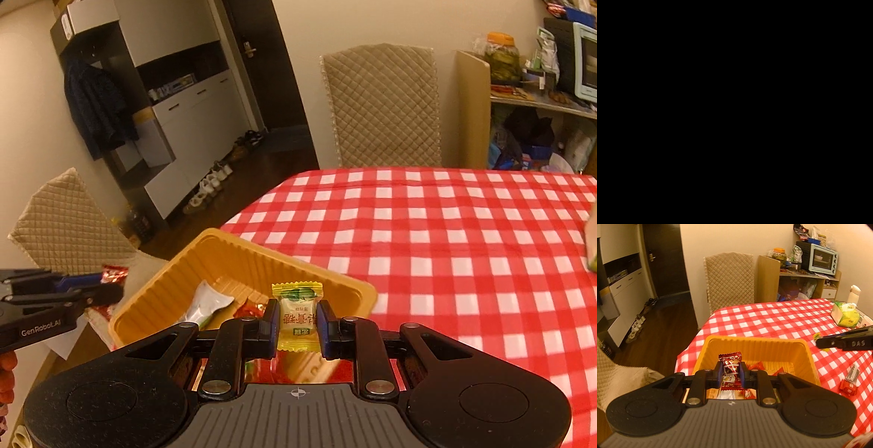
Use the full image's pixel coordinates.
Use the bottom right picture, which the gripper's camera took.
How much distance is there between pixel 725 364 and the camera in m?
0.142

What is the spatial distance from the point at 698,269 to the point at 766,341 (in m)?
1.093

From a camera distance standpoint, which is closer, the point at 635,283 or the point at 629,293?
the point at 629,293

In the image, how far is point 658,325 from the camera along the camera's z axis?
71.68 inches

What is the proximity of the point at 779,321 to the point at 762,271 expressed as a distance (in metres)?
0.858

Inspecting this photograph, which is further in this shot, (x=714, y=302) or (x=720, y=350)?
(x=714, y=302)

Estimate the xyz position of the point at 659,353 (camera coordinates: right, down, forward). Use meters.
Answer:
(-0.863, 0.251, 1.360)

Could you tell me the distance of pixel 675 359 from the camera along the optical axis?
1290 millimetres

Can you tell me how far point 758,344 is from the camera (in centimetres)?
32.5

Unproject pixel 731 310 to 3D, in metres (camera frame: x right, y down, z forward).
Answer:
(0.000, -0.097, 0.555)

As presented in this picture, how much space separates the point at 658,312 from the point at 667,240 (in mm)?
1550

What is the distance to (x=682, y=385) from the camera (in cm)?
8.2

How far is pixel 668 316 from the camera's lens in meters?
1.999

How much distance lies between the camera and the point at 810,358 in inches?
10.25

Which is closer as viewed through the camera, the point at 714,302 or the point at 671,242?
the point at 714,302

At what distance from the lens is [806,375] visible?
0.252 meters

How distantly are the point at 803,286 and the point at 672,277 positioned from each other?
2.551 meters
